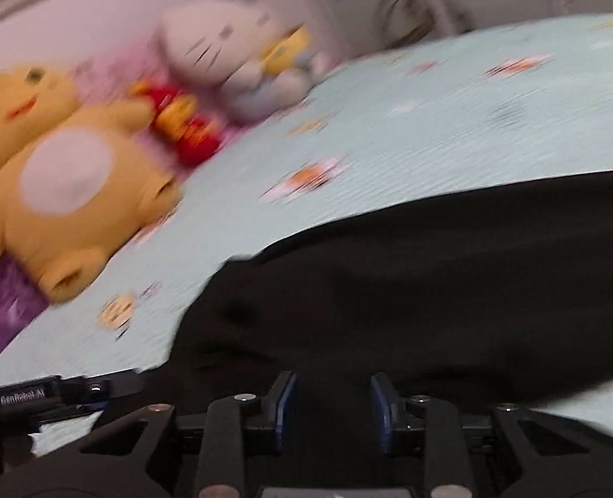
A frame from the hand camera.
The picture puts pixel (530,7) at a depth of 156.0 cm.
The depth at pixel (122,280) is 65.0 cm.
Pixel (586,362) and pixel (517,134) are 34.3 cm apart.
The distance from the camera to pixel (517,134) is 41.8 cm.
Pixel (586,362) lies at roughly 16.2 cm from the camera.
From the viewpoint of this photo, pixel (224,471) is 6.3 cm away.
Pixel (296,224) has a depth from the camera of 48.7 cm.
